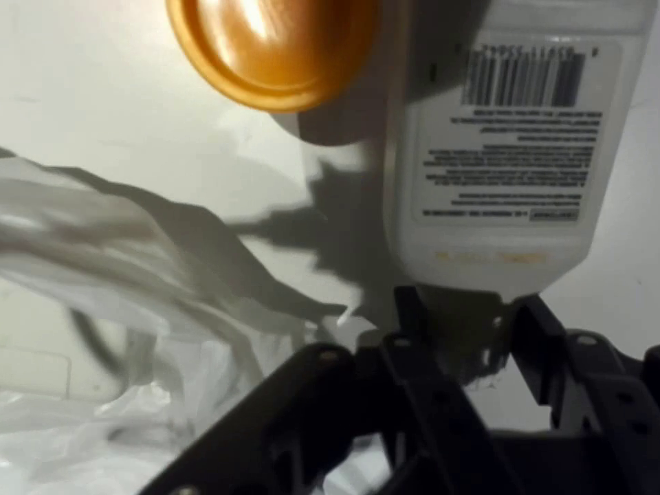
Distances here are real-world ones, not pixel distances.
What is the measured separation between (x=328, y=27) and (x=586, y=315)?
0.492 ft

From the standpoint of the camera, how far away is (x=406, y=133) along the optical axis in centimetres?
11.8

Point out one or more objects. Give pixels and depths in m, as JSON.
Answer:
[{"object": "white box", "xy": [516, 145], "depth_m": 0.116}, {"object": "plastic bag", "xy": [166, 289], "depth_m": 0.130}, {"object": "orange tub", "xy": [276, 48], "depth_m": 0.141}]

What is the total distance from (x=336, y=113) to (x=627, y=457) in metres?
0.14

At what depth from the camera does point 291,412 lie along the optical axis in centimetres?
10.0

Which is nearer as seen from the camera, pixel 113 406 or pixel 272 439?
pixel 272 439

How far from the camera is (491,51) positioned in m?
0.11

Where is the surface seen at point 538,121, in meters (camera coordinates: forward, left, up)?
(0.113, -0.048, 0.029)

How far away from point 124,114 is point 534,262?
145mm

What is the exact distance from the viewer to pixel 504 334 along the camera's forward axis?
0.15 m

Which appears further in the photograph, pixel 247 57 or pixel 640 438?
pixel 247 57

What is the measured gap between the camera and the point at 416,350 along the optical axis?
12.2 centimetres

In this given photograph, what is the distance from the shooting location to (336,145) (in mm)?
183

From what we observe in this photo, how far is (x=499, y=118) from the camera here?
113 millimetres

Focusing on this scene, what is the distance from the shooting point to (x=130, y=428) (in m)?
0.21

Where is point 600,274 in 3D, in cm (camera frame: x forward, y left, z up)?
(19.4, -10.9, -1.1)

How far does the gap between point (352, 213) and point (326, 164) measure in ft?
0.07

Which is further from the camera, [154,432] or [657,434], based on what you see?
[154,432]
